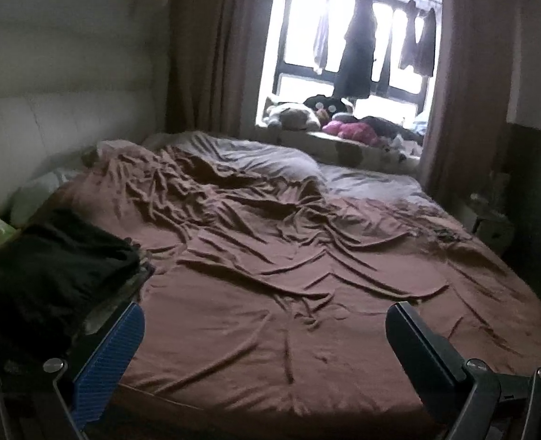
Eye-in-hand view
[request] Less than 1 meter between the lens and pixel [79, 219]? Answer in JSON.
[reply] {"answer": true}
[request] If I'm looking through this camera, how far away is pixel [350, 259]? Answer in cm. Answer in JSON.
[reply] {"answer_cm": 80.3}
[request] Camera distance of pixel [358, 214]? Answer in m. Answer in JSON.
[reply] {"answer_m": 1.077}
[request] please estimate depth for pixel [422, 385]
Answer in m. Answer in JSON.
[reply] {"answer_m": 0.074}
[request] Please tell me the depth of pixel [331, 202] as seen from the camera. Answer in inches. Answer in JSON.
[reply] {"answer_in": 46.3}
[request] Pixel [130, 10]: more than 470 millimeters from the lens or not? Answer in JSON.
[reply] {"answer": true}
